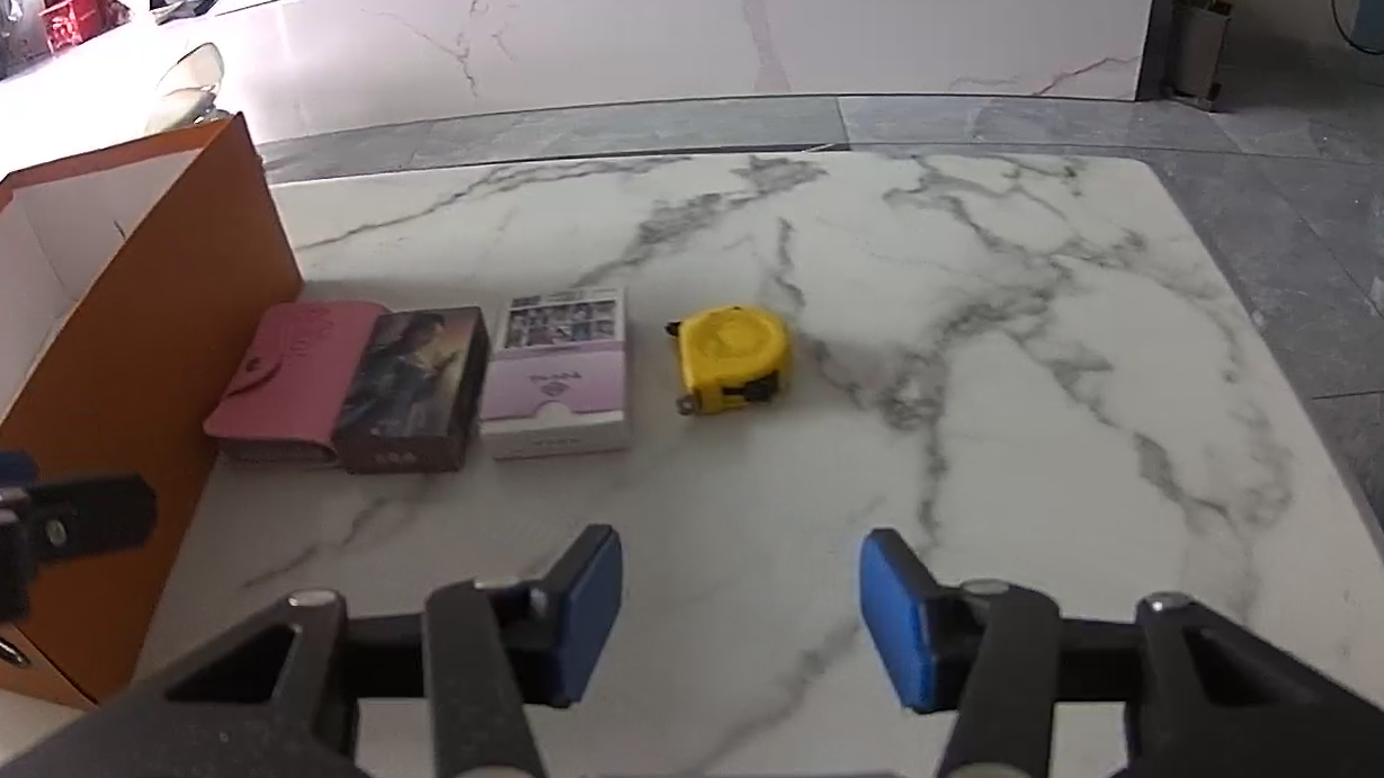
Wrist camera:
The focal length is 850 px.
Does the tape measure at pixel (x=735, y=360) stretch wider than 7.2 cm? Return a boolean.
false
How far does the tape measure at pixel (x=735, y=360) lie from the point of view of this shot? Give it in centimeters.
37.3 cm
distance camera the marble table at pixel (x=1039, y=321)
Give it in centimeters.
42.1 cm
